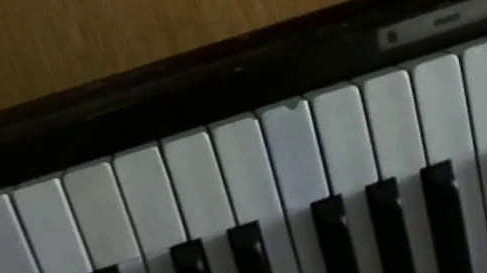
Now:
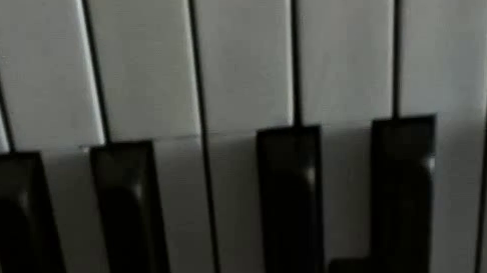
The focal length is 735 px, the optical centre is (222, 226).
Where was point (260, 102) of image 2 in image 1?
[167, 234]
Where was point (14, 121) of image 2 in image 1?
[44, 270]
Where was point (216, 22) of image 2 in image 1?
[136, 201]
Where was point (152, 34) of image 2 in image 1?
[106, 213]
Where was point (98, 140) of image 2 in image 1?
[89, 271]
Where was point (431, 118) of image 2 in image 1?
[255, 223]
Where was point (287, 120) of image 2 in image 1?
[183, 240]
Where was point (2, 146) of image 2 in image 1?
out of view
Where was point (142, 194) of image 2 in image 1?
out of view
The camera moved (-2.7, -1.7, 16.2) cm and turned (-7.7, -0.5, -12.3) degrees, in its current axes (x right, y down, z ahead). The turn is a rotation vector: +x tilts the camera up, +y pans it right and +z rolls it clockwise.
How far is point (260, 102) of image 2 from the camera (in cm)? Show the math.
Match in image 1: (167, 234)
Lens distortion: small
Without the rotation = (167, 234) rotated by (7.7, 0.5, 12.3) degrees = (183, 124)
Shift in x = 183 - 260 = -77 px
Pixels from centre = 183 - 222 = -39 px
Depth = (focal length * move right - pixels from centre * move ahead) / shift = (735 * (-2.7) - (-39) * 16.2) / (-77) = (-1984.5 - (-631.8)) / (-77) = -1352.7 / (-77) = 17.6 cm
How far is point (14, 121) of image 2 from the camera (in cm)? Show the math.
Match in image 1: (44, 270)
Lens distortion: small
Without the rotation = (44, 270) rotated by (7.7, 0.5, 12.3) degrees = (55, 133)
Shift in x = 55 - 14 = 41 px
Pixels from centre = 55 - 222 = -167 px
Depth = (focal length * move right - pixels from centre * move ahead) / shift = (735 * (-2.7) - (-167) * 16.2) / 41 = (-1984.5 - (-2705.4)) / 41 = 720.9 / 41 = 17.6 cm
